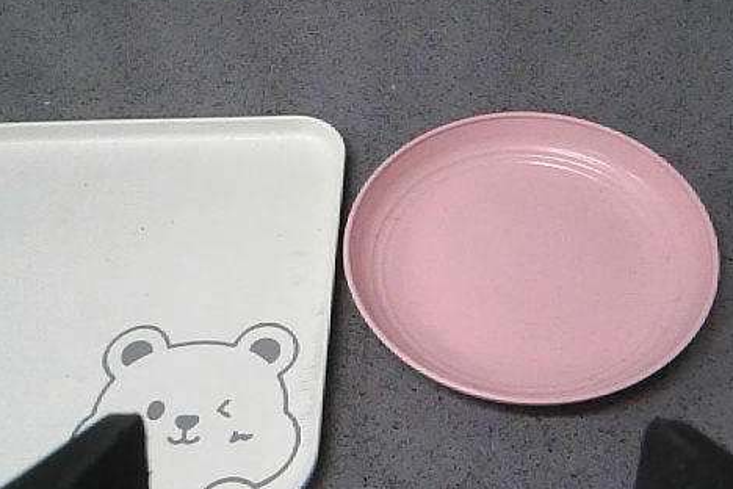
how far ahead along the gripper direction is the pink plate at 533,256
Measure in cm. 31.7
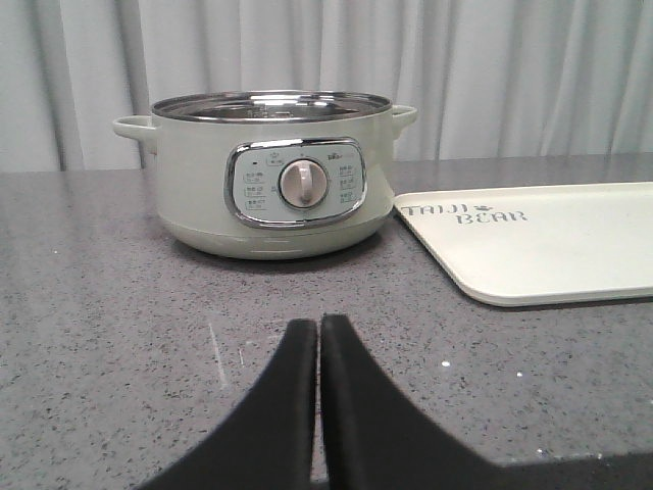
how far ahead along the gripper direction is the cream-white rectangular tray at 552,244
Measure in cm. 34.3
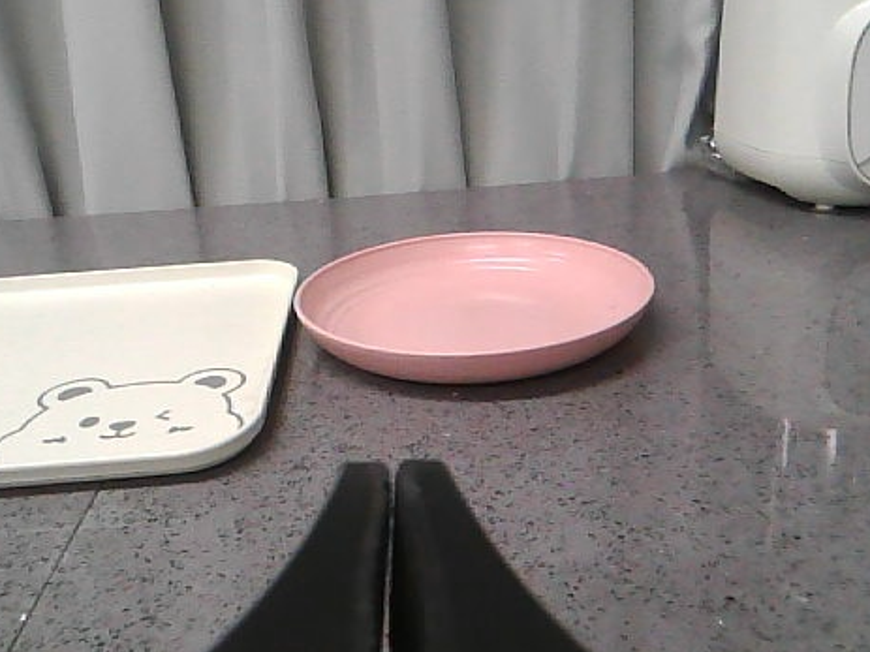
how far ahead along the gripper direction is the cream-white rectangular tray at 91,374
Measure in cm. 35.3
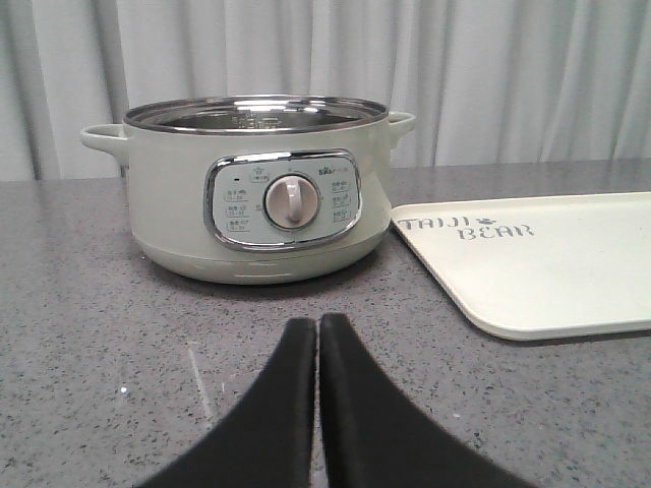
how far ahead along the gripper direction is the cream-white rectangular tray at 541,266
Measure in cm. 29.5
